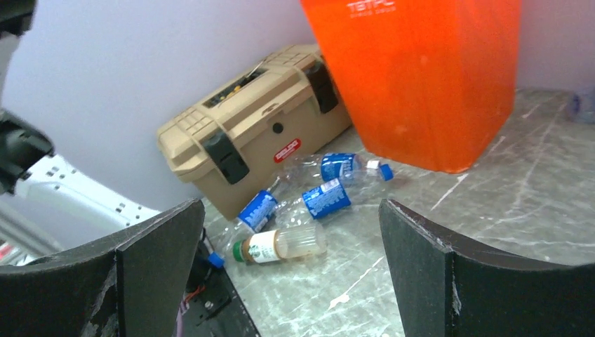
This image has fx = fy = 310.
Which one is deeper in the image, the bottle at pixel (x=298, y=241) or the bin at pixel (x=420, y=55)?
bottle
I'm curious how wide the bottle at pixel (x=298, y=241) is. Report lengths in metres.
0.052
